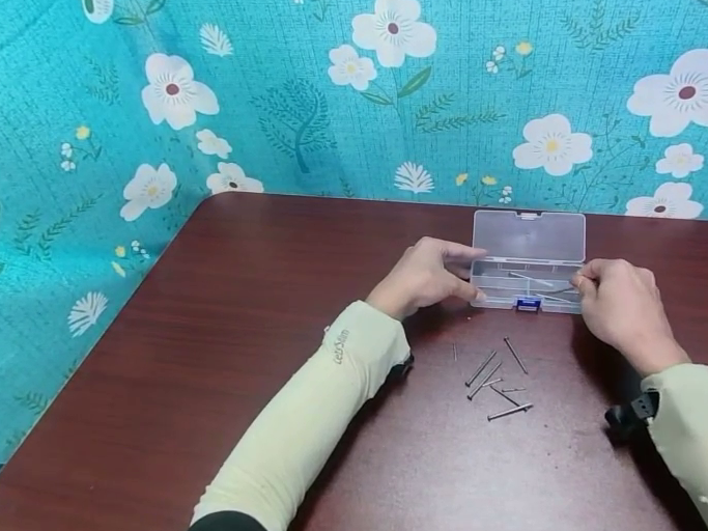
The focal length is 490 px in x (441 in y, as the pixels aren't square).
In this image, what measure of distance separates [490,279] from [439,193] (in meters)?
0.174

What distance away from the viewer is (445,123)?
58.3 cm

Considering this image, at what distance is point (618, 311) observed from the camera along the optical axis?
1.390 ft

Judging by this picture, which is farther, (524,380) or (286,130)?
(286,130)

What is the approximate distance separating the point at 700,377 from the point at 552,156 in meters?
0.335

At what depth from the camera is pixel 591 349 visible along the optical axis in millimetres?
513

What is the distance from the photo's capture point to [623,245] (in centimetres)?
61.7

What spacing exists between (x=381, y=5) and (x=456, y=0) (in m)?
0.079

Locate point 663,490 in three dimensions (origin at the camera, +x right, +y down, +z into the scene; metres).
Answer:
(0.273, 0.219, 0.425)

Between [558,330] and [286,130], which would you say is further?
[286,130]

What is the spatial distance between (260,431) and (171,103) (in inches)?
19.46

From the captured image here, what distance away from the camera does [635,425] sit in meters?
0.412

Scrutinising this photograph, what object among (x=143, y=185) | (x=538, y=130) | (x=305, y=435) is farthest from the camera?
(x=143, y=185)

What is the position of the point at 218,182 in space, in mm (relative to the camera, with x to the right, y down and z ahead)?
(-214, -148, 803)

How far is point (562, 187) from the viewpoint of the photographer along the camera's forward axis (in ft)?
2.043

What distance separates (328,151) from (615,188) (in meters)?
0.392

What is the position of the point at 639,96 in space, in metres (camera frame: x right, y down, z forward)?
(0.315, -0.206, 0.492)

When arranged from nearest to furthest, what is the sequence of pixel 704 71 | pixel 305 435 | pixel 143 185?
pixel 305 435, pixel 704 71, pixel 143 185

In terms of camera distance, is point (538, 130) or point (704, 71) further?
point (538, 130)

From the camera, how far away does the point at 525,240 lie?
59.3cm

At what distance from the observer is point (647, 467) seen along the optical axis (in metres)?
0.437

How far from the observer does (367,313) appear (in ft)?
1.534

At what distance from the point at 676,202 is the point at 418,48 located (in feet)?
1.336
